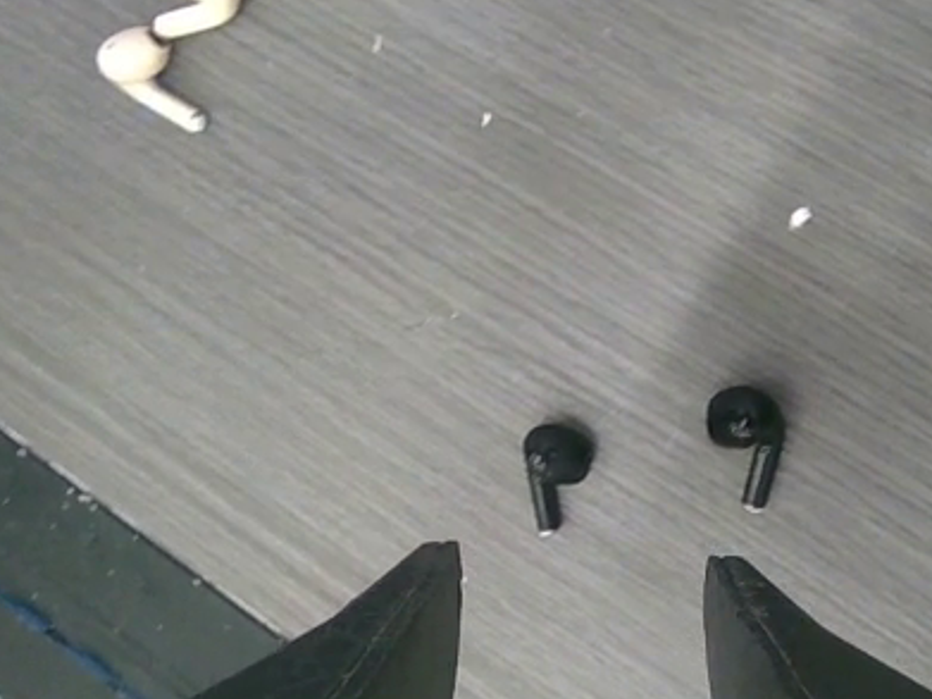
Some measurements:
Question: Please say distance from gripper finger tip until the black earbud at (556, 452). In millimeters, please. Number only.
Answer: 89

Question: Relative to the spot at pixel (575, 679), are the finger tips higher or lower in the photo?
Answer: higher

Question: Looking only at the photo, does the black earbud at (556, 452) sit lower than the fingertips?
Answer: no

